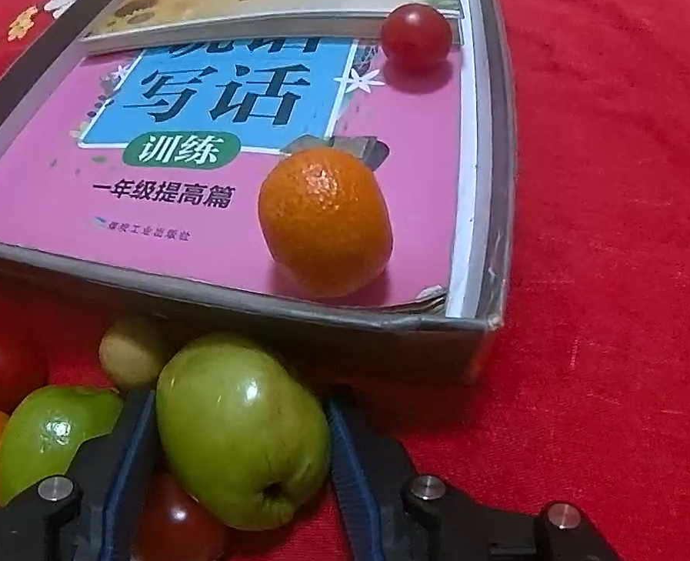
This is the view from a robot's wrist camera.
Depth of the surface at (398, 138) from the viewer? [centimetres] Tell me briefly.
16.4 cm from the camera.

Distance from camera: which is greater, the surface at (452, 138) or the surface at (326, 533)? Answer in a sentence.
My answer is the surface at (452, 138).

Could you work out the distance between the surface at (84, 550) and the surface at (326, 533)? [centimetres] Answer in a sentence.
That's roughly 6.3 cm.

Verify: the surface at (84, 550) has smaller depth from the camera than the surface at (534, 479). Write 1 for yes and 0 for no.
1

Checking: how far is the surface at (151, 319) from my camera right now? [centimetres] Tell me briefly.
About 12.3 cm.

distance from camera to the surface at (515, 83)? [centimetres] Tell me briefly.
Estimated at 17.3 cm.

